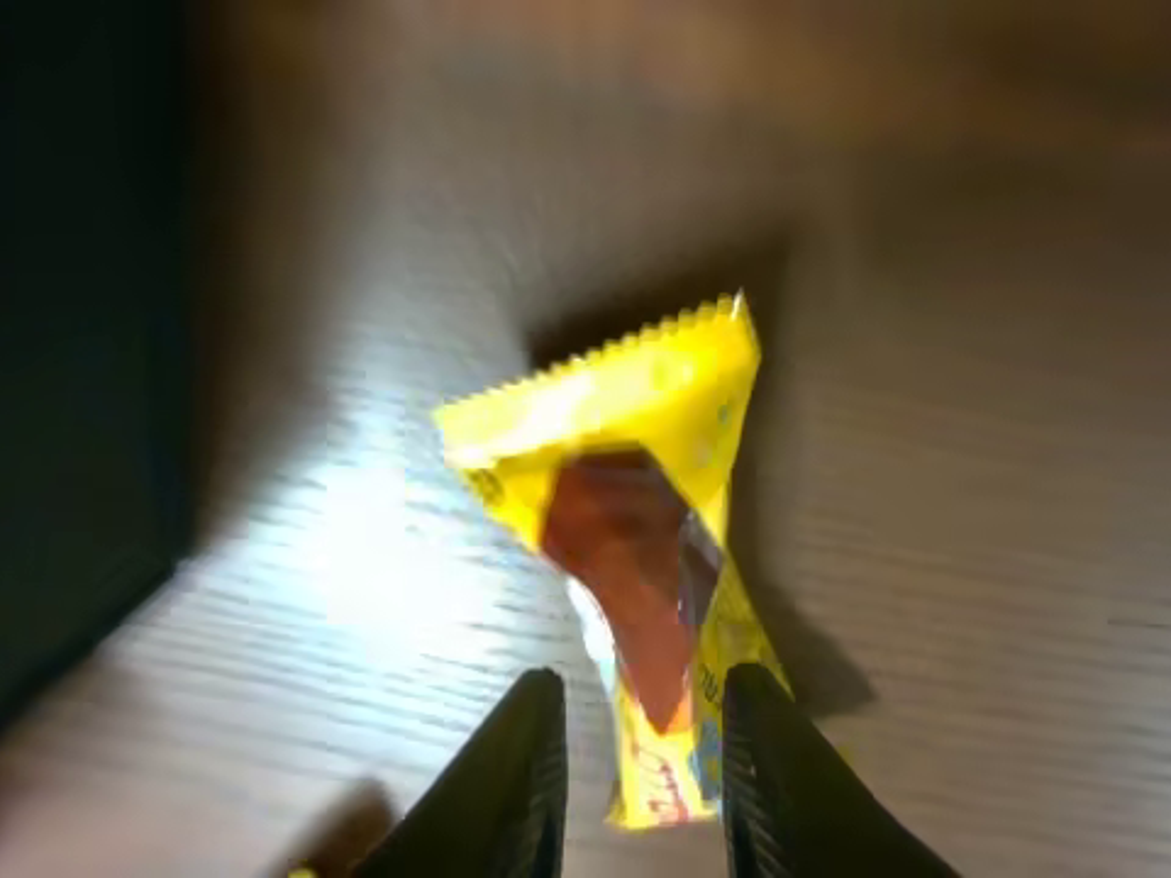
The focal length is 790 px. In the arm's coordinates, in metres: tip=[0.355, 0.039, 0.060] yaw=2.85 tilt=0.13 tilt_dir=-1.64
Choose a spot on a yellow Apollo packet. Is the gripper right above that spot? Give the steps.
Yellow Apollo packet: pixel (594, 447)
Going straight down, the gripper lands at: (643, 497)
Offset right in the image: about -0.007 m
Offset up in the image: about 0.023 m
Image right, in the arm's axes = (cos(yaw), sin(yaw)) = (cos(2.85), sin(2.85)) = (-0.958, 0.287)
Image up, in the arm's axes = (-sin(yaw), cos(yaw)) = (-0.287, -0.958)
Move = offset right * image right + offset up * image up = -0.007 * (-0.958, 0.287) + 0.023 * (-0.287, -0.958) = (0.000, -0.024) m
New position = tip + move = (0.355, 0.039) + (0.000, -0.024) = (0.355, 0.015) m
Distance to move = sqrt(0.000^2 + (-0.024)^2) = 0.024 m
Lined up (within 0.02 m)? 0.024 >= 0.02, so no
